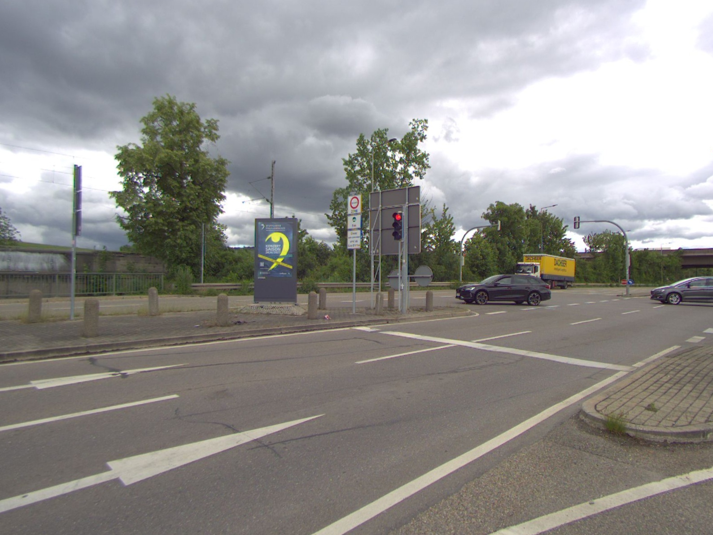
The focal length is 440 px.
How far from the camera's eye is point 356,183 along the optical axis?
121ft

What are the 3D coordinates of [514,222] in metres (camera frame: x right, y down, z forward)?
(19.90, -5.40, 55.49)

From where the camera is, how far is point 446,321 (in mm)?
12738

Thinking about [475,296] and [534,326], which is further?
[475,296]

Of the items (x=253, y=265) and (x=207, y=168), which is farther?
(x=207, y=168)

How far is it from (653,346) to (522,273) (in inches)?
1742

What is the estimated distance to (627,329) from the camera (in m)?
12.1

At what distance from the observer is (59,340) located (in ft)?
25.2

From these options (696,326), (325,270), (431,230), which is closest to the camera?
(696,326)

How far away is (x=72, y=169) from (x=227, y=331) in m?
5.88

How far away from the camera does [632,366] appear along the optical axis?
23.4 ft

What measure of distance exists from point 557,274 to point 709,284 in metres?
32.1

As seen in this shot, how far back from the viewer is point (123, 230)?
23.1 metres

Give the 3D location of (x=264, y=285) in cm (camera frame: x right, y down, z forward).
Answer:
(-296, 56, 1427)

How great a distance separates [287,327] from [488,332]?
4.83 m

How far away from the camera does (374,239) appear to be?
666 inches

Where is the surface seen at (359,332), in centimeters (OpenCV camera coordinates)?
(6, 143, 1013)

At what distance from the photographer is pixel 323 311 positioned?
12868mm

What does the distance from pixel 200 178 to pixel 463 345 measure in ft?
67.3

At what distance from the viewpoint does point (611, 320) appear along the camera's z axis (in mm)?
14433

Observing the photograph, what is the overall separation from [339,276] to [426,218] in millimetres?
16555

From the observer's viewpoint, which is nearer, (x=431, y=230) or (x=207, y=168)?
(x=207, y=168)

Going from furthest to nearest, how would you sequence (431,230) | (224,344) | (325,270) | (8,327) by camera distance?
1. (431,230)
2. (325,270)
3. (8,327)
4. (224,344)
